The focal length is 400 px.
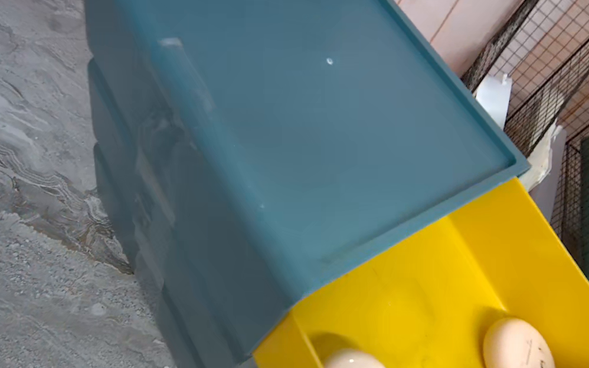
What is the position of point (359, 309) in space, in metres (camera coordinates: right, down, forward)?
(0.037, 0.067, 0.217)

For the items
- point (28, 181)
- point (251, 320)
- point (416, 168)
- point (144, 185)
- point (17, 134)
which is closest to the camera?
point (251, 320)

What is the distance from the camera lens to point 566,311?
0.758 ft

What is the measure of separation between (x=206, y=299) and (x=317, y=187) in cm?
8.6

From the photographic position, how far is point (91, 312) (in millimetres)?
313

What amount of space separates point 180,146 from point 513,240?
21.3cm

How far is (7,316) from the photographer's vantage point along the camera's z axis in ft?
0.962

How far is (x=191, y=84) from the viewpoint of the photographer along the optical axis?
169mm

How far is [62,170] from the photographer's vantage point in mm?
374

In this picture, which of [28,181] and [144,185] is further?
[28,181]

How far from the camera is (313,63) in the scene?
21.2cm

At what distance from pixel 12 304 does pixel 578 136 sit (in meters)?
0.699

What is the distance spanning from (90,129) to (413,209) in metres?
0.350

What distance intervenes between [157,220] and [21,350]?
15.6cm

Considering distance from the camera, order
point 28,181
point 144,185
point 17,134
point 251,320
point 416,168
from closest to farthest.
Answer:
point 251,320 < point 416,168 < point 144,185 < point 28,181 < point 17,134

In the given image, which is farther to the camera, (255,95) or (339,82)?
(339,82)

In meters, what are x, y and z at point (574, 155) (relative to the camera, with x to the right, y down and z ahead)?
(0.404, -0.037, 0.560)

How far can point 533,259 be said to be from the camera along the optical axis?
24.4cm

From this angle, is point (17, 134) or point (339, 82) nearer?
point (339, 82)

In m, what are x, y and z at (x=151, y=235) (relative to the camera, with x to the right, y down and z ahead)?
(-0.090, 0.032, 0.254)

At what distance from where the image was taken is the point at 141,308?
0.327m

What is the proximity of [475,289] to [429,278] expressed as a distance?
0.039 meters

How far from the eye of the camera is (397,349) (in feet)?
0.700
